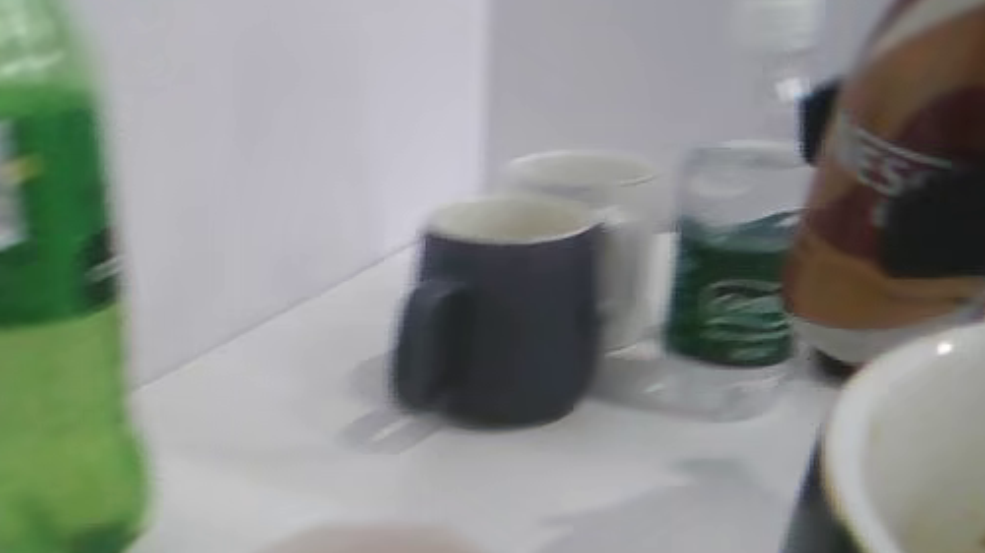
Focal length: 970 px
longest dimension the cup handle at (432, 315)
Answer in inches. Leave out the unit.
2.1

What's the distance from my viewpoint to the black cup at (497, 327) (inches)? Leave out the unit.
16.1

